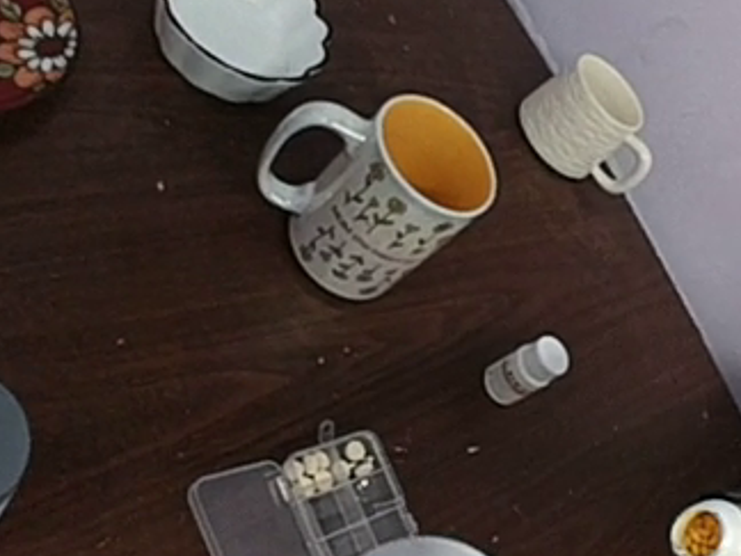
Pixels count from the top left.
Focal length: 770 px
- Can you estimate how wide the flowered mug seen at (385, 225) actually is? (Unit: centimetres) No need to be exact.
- I'd put it at 13 cm.
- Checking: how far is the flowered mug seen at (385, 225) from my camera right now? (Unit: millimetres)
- About 448 mm.
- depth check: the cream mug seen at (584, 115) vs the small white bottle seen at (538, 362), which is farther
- Farther: the cream mug
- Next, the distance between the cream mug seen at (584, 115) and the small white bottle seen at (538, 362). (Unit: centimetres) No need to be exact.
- Roughly 28 cm.
